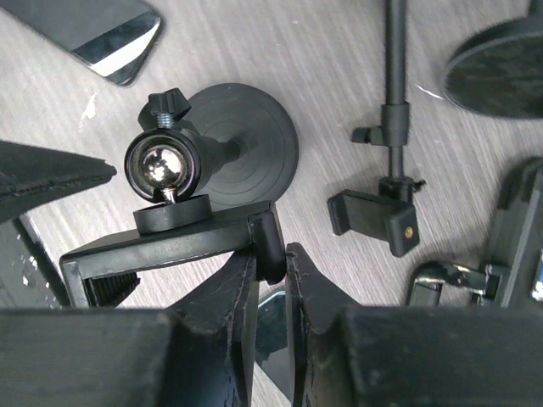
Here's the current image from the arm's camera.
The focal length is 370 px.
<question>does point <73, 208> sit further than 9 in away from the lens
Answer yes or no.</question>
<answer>yes</answer>
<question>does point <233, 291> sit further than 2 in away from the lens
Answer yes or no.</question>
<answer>yes</answer>
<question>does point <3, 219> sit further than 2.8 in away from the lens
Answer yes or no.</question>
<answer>yes</answer>
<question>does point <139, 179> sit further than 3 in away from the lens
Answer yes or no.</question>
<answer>yes</answer>
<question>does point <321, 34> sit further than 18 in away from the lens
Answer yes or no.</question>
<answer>no</answer>
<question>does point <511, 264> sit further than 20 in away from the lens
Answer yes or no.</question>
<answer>no</answer>
